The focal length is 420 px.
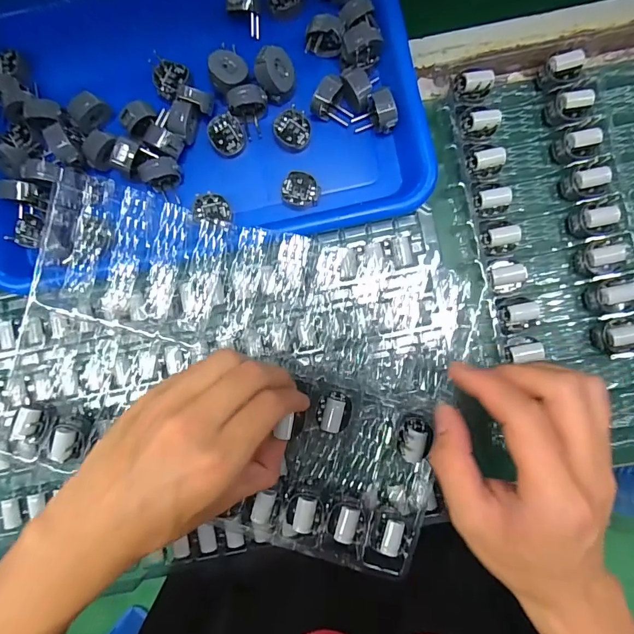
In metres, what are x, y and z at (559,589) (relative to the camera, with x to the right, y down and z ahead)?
(0.116, 0.130, 0.202)

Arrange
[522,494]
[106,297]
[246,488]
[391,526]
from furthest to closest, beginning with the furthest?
[106,297] > [391,526] > [246,488] > [522,494]

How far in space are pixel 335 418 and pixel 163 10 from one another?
15.26 inches

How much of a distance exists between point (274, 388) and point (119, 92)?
0.31m

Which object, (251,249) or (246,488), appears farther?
(251,249)

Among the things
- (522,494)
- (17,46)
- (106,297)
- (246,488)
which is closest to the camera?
(522,494)

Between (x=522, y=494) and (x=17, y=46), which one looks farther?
(x=17, y=46)

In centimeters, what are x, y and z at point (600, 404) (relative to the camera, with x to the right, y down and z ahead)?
(13.8, 4.3, 20.4)

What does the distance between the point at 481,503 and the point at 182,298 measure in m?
0.23

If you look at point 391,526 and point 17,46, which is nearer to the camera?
point 391,526

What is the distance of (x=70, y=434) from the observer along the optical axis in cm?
28.0

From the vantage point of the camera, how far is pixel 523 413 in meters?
0.19

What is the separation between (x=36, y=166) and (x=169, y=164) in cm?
10.1

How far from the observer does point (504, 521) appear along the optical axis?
0.20m

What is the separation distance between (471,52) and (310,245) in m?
0.20

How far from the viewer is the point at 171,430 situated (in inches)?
8.05

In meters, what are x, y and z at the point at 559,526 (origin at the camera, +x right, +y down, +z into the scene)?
(0.105, 0.091, 0.183)

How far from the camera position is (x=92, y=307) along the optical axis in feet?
0.99

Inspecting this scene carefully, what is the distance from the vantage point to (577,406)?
20.0 cm

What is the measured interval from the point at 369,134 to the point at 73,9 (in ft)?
0.91

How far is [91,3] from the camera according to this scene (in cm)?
36.2

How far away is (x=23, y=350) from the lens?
306mm

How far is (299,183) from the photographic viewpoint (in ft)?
1.02
